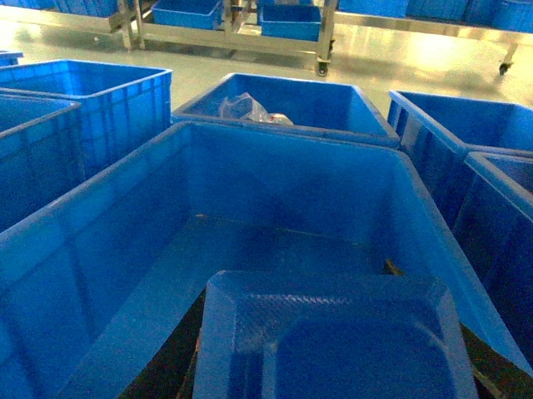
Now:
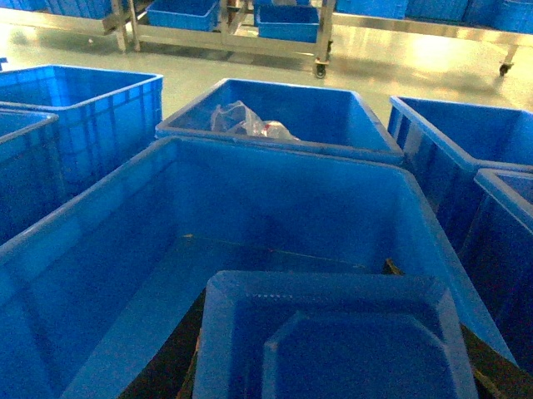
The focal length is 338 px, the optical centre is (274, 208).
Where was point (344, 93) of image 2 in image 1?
[345, 87]
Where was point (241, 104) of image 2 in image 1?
[247, 96]
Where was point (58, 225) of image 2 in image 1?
[95, 189]
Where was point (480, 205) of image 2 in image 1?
[470, 184]
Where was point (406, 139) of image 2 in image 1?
[405, 129]
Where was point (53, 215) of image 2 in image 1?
[91, 180]
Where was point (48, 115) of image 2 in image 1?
[71, 103]
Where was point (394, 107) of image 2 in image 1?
[393, 100]
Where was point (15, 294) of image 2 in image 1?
[62, 244]
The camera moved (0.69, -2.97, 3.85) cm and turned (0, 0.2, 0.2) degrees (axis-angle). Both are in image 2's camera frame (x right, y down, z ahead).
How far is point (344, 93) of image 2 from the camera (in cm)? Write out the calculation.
In image 1: (345, 87)
Lens distortion: small
Corrected for the turn = (345, 87) rotated by (0, -0.2, -0.2) degrees = (343, 87)
Disparity in y = 87 - 93 = -6 px, too small to triangulate
Depth by eye ~ 84.1 cm
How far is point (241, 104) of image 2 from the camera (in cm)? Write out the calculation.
In image 1: (247, 96)
Lens distortion: small
Corrected for the turn = (247, 96) rotated by (0, -0.2, -0.2) degrees = (245, 96)
Disparity in y = 96 - 104 = -8 px, too small to triangulate
Depth by eye ~ 69.6 cm
